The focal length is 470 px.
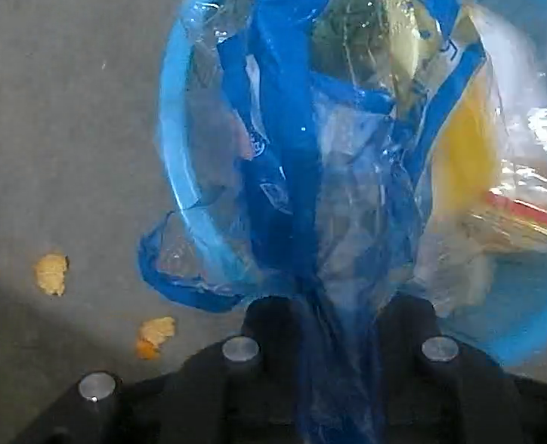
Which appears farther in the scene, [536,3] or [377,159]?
[536,3]

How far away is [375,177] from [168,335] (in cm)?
32.5

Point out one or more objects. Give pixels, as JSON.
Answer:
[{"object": "crumpled blue-and-clear plastic bag", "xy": [310, 149]}, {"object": "round blue plastic basket", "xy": [175, 87]}]

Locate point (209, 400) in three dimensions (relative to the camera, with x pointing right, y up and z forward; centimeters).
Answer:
(-1.2, -3.1, 7.6)

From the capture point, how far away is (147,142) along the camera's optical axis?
396mm

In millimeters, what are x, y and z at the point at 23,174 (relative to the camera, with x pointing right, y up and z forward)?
(-230, 35, 380)

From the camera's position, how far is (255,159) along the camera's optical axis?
0.338ft

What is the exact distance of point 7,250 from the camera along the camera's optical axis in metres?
0.374

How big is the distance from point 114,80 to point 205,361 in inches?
14.65

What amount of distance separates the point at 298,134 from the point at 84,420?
0.237 ft

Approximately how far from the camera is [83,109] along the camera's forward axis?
39.1cm

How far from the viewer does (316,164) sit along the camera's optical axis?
0.329 feet

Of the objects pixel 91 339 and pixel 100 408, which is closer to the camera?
pixel 100 408

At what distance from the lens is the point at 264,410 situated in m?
0.077

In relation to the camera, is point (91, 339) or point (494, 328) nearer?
point (494, 328)

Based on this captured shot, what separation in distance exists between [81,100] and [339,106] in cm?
35.8

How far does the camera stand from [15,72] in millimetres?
385

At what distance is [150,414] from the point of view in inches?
3.22
